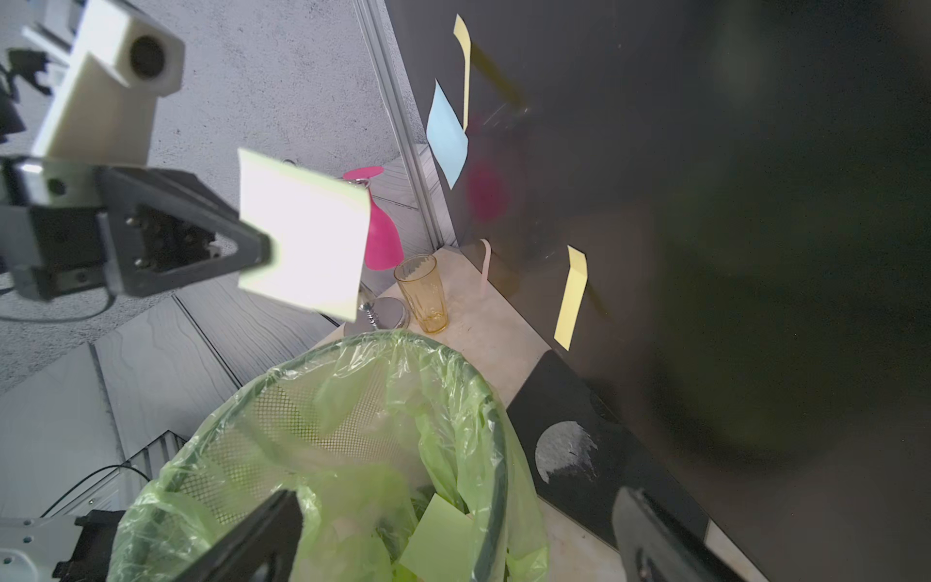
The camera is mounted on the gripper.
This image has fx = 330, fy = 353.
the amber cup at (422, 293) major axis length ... 0.144 m
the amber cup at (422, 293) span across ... 0.070 m
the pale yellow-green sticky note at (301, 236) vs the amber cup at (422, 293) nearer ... The pale yellow-green sticky note
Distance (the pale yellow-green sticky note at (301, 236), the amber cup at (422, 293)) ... 0.403 m
